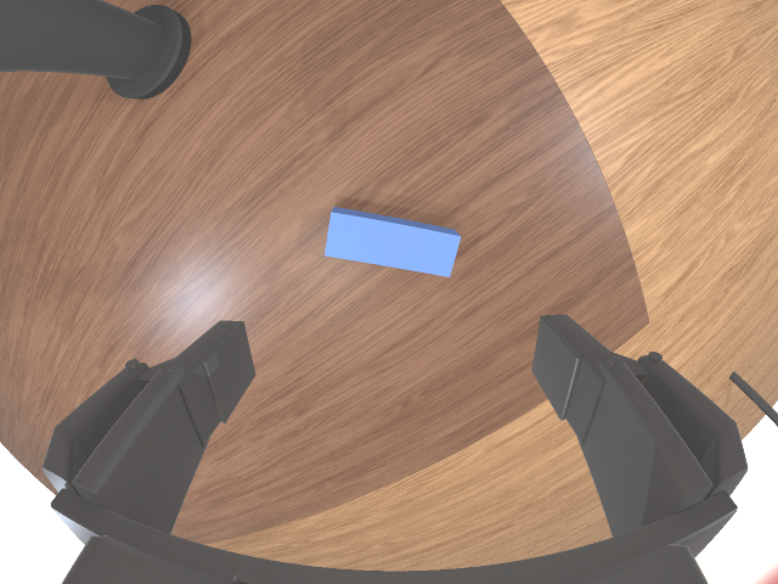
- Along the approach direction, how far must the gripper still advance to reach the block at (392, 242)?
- About 167 mm
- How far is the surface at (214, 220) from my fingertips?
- About 241 mm
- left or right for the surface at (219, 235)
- Left
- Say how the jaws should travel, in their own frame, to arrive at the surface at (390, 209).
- Left by 4 mm, up by 29 mm and forward by 188 mm
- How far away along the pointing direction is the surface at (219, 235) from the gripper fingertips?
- About 177 mm
